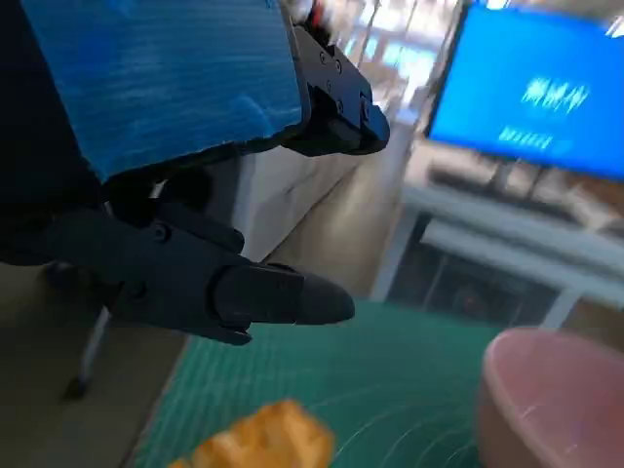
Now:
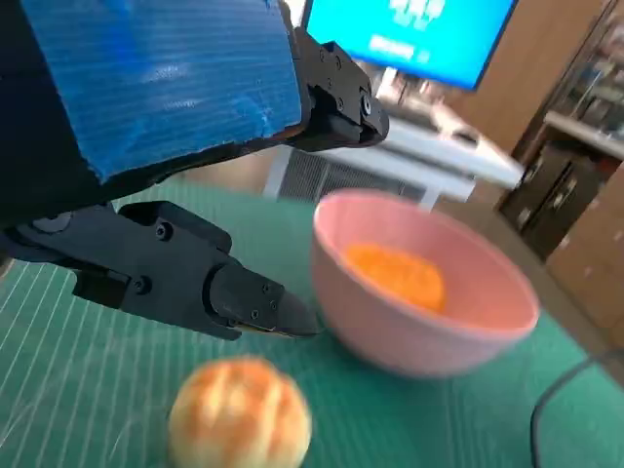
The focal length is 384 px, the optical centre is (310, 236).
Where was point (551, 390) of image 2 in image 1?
out of view
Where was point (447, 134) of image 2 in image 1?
[591, 228]
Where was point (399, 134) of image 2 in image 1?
[533, 227]
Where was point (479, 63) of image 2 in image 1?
out of view
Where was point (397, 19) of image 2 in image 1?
[532, 111]
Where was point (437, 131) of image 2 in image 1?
[579, 225]
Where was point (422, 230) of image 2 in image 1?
[604, 377]
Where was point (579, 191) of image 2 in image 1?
out of view
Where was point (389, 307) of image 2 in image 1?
out of view
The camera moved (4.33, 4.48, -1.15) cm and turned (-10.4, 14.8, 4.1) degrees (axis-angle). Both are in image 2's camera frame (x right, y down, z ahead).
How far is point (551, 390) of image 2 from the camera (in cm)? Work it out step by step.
Same point in image 1: out of view, so can't triangulate
Depth ≈ 36.4 cm
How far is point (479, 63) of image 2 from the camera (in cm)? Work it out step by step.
Same point in image 1: out of view, so can't triangulate
Depth ≈ 102.1 cm
